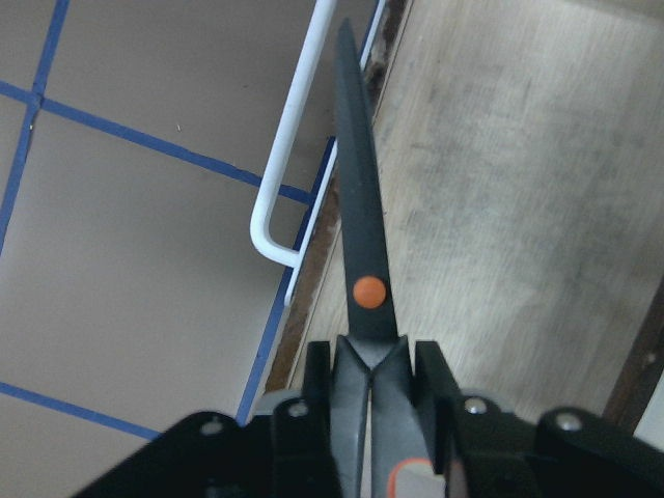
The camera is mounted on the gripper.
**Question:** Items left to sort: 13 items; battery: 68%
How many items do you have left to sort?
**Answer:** 13 items

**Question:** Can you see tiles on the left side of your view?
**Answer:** Yes, you can.

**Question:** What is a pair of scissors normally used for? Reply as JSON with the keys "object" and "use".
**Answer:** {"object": "scissors", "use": "cutting things such as paper or tape"}

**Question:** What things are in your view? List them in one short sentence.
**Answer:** I can see scissors in my gripper, a white handle, a light wooden surface with dark edges, and a tiled floor with blue lines.

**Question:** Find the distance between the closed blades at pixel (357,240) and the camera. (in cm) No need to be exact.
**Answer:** Somewhere near 14 cm.

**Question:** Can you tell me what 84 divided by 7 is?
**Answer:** 84 divided by 7 is 12.

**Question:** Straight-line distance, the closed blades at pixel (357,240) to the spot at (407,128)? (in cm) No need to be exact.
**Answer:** 13 cm or so.

